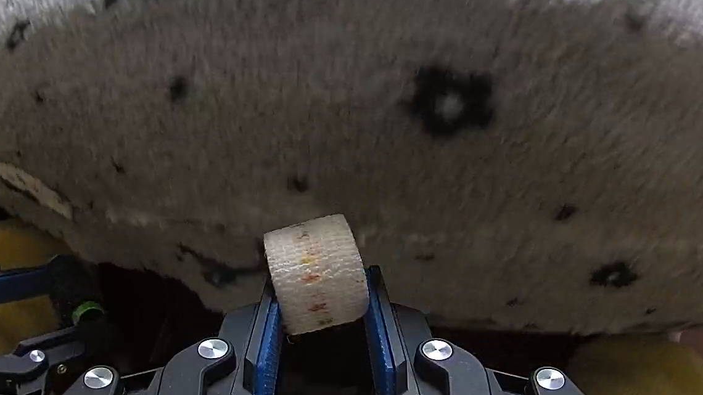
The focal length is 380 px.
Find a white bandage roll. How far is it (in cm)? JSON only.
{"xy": [316, 265], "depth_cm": 10.0}
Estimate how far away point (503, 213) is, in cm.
12.9
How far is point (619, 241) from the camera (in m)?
0.12
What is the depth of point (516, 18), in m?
0.10
